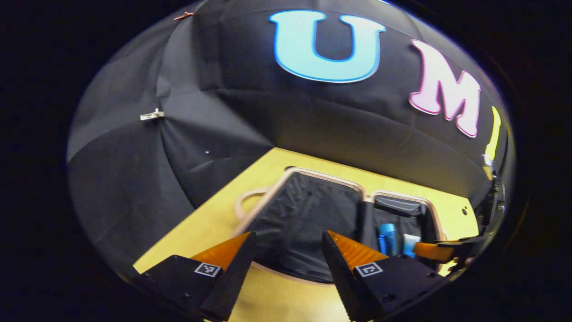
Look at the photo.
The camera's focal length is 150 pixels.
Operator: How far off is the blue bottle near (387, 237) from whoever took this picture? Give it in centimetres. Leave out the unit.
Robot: 24.6
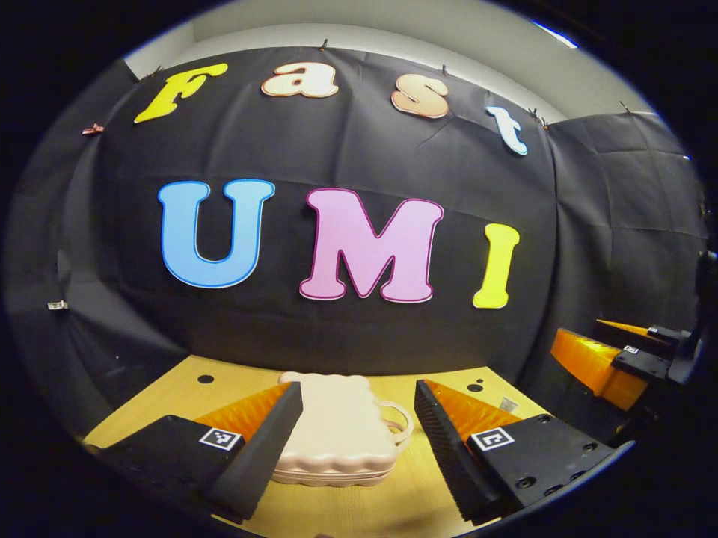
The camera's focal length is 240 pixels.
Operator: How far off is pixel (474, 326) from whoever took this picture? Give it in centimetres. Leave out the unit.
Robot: 70.6
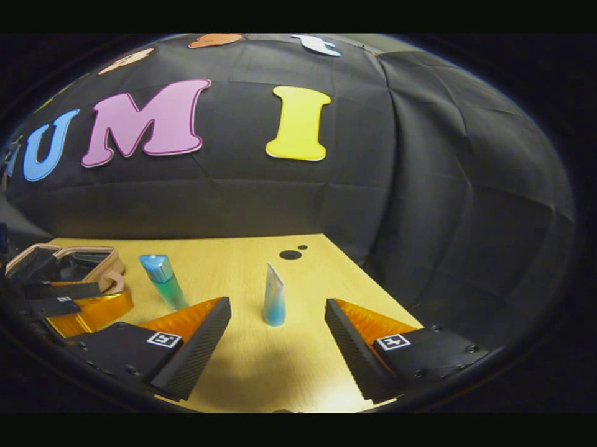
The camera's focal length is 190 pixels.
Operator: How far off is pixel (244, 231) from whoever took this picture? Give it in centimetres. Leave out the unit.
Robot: 53.4
